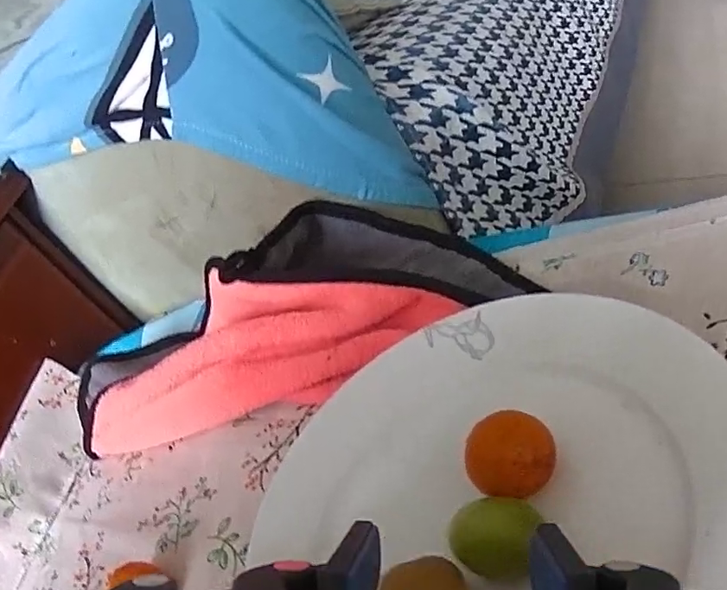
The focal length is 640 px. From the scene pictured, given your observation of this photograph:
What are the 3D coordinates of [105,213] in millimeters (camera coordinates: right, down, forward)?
(-199, -67, 469)

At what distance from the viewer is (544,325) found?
254 millimetres

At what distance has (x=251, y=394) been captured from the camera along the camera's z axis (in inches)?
13.47

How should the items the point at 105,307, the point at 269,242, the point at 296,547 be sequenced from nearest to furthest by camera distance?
1. the point at 296,547
2. the point at 269,242
3. the point at 105,307

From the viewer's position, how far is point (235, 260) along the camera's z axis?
1.153 feet

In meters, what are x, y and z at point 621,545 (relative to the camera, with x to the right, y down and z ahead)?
(0.081, 0.079, 0.181)

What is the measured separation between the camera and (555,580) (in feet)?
0.311

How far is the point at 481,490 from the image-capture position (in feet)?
0.701

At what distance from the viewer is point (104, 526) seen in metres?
0.356

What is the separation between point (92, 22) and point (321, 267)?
0.670ft

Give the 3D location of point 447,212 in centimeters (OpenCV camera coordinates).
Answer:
(5.3, -5.4, 41.5)

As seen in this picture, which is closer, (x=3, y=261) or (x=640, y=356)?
(x=640, y=356)

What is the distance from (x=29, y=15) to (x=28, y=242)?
0.440m

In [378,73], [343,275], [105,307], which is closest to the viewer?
[343,275]

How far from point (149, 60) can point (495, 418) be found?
0.274 metres

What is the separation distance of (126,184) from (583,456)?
1.165 ft

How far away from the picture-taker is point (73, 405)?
46.6cm

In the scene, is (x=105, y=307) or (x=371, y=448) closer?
(x=371, y=448)

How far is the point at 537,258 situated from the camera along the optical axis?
30.6 cm

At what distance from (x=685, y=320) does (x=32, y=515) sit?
1.422 ft

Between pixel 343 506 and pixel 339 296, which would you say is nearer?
pixel 343 506

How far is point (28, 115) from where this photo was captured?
40.8cm

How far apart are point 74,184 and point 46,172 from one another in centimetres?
3.2
